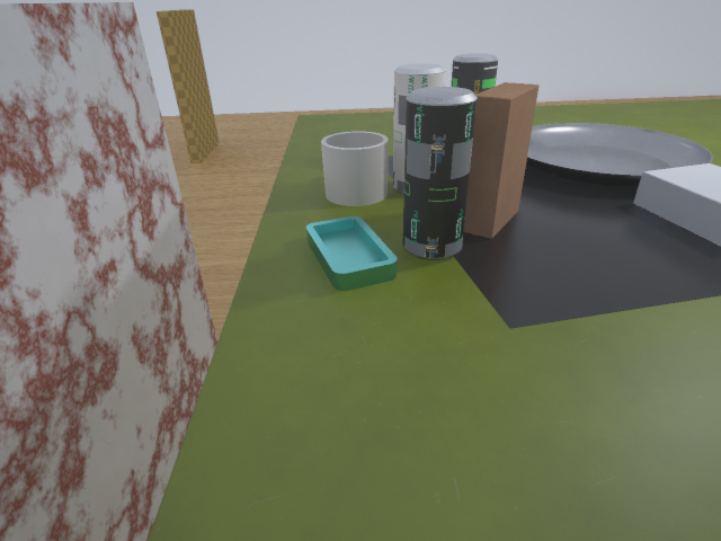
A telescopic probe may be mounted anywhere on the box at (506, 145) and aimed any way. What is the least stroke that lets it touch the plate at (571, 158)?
about 9cm
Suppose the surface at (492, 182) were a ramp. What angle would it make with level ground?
about 89 deg
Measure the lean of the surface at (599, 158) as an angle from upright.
about 90 deg
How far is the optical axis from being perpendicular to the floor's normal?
about 31 deg
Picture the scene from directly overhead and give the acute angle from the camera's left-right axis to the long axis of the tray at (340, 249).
about 70 deg
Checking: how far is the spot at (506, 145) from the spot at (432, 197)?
about 8cm
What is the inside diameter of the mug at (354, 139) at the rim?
about 6cm
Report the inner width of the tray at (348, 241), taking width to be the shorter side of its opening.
about 4cm
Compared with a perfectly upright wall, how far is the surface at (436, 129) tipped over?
about 0 deg
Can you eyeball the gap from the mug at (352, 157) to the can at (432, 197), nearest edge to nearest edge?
about 9cm
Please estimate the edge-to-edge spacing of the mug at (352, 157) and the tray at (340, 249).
about 6cm
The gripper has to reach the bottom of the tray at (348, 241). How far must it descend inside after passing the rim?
about 1cm
